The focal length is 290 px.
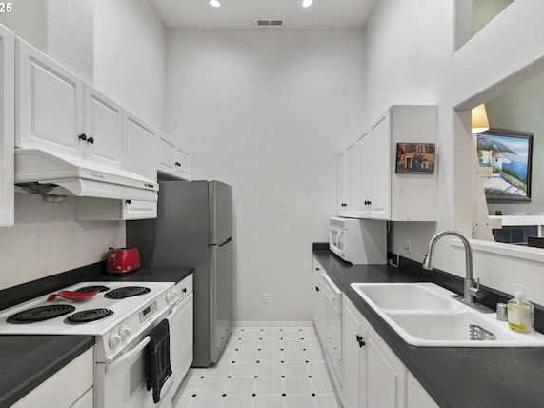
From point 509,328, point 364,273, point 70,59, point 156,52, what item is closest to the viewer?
point 509,328

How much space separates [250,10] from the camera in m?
3.31

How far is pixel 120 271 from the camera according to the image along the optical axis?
2374 millimetres

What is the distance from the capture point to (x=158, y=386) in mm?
1667

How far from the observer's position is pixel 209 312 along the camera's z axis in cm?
262

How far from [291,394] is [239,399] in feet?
1.33

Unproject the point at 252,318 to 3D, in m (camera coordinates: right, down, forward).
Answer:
(-0.23, 1.43, 3.61)

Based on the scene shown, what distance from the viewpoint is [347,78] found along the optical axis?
367 cm

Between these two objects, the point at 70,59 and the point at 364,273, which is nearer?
the point at 70,59

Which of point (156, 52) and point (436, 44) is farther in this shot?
point (156, 52)

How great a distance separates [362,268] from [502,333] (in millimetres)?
1375

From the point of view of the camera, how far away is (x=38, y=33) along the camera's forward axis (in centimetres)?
163

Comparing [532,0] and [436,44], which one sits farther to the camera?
[436,44]

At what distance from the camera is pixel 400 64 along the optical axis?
8.69 feet

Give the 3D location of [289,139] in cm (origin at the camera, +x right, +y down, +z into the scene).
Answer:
(22, -81, 366)

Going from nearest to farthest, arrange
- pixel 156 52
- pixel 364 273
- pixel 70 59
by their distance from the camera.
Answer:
1. pixel 70 59
2. pixel 364 273
3. pixel 156 52

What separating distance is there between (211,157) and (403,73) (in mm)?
2269

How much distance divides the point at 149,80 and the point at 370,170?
2.53 meters

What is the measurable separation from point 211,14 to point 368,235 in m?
3.04

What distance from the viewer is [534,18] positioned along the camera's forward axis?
1.26 m

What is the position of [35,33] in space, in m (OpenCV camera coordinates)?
(-1.30, -0.94, 1.61)

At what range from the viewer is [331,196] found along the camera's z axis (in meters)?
3.63

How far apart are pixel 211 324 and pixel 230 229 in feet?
3.43
